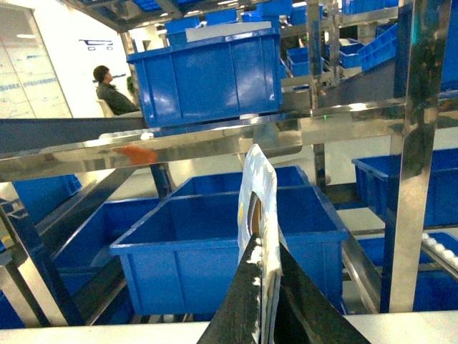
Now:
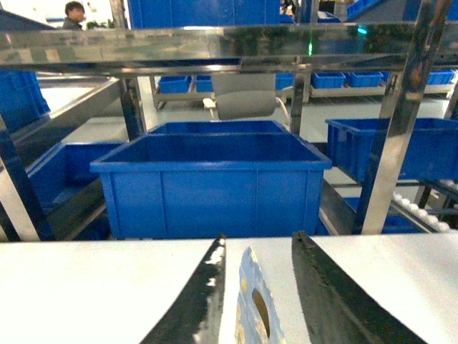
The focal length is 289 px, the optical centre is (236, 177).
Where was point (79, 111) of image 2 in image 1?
[107, 183]
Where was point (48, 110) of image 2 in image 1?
[79, 186]
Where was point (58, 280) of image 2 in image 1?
out of view
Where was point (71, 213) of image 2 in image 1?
[100, 285]
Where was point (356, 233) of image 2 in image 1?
[384, 309]
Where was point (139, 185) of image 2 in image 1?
[155, 264]
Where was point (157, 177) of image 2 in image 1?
[171, 256]
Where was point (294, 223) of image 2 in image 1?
hidden
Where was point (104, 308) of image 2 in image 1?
out of view
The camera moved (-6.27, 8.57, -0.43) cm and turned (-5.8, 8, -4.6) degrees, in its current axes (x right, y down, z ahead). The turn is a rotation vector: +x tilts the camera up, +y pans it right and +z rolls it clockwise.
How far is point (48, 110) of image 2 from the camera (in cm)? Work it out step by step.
Match in image 1: (79, 186)
Lens distortion: small
Without the rotation = (79, 186) rotated by (5.8, -8, 4.6) degrees = (22, 141)
Shift in y = 141 - 110 = 31 px
Pixels from centre = 141 - 177 = -36 px
Depth = (focal length · move down - pixels from centre · move ahead) / shift = (289 · 8.57 - (-36) · (-0.43)) / 31 = (2476.73 - 15.48) / 31 = 2461.25 / 31 = 79.4 cm
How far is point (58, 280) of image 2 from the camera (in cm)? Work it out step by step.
Match in image 1: out of view, so can't triangulate
Depth ≈ 45.9 cm
